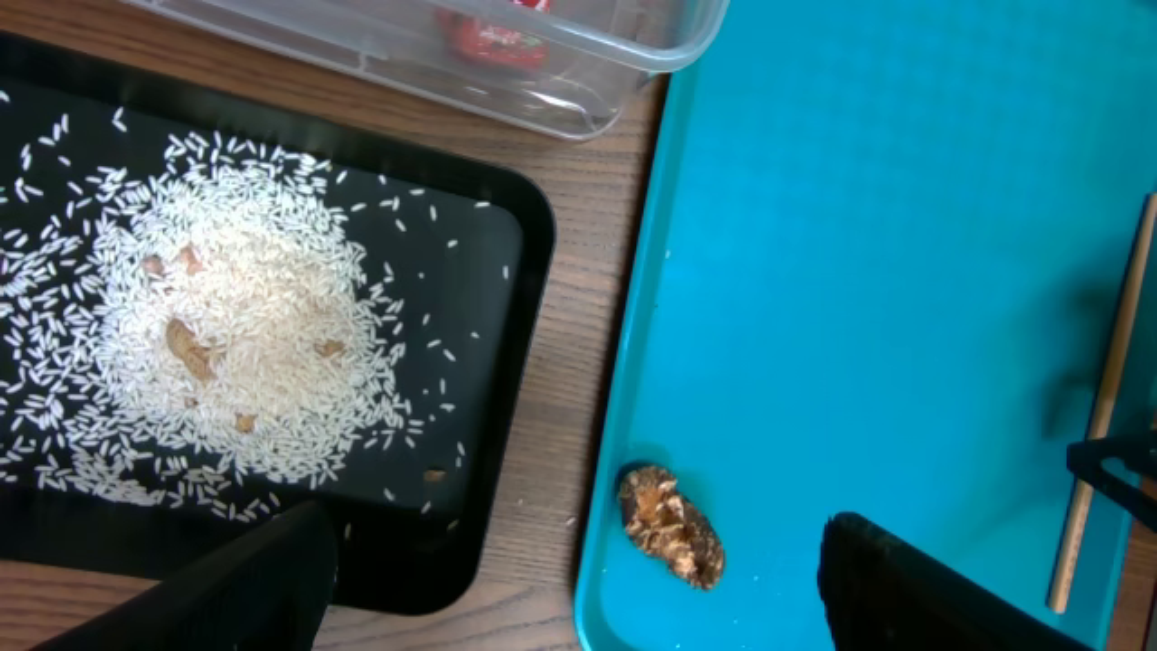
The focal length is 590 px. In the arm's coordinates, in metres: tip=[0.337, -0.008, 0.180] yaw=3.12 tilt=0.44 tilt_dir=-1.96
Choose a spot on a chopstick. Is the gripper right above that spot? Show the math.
Chopstick: at (1081, 500)
Where the gripper would land: (514, 385)
Error right in the image ~ 0.321 m
Error up in the image ~ -0.073 m
Image right, in the arm's axes = (cos(yaw), sin(yaw)) = (cos(3.12), sin(3.12)) = (-1.000, 0.022)
Image up, in the arm's axes = (-sin(yaw), cos(yaw)) = (-0.022, -1.000)
Move = error right * image right + error up * image up = 0.321 * (-1.000, 0.022) + (-0.073) * (-0.022, -1.000) = (-0.319, 0.080) m
Goal = tip + move = (0.337, -0.008) + (-0.319, 0.080) = (0.018, 0.072) m
Distance to move = sqrt((-0.319)**2 + 0.080**2) = 0.329 m
Lined up (within 0.02 m)? 0.329 >= 0.02, so no
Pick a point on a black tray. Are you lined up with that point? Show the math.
Black tray: at (411, 554)
Where the gripper would land: (514, 385)
Error right in the image ~ -0.047 m
Error up in the image ~ -0.080 m
Image right, in the arm's axes = (cos(yaw), sin(yaw)) = (cos(3.12), sin(3.12)) = (-1.000, 0.022)
Image up, in the arm's axes = (-sin(yaw), cos(yaw)) = (-0.022, -1.000)
Move = error right * image right + error up * image up = -0.047 * (-1.000, 0.022) + (-0.080) * (-0.022, -1.000) = (0.049, 0.079) m
Goal = tip + move = (0.337, -0.008) + (0.049, 0.079) = (0.386, 0.071) m
Distance to move = sqrt(0.049**2 + 0.079**2) = 0.093 m
Lined up (within 0.02 m)? 0.093 >= 0.02, so no
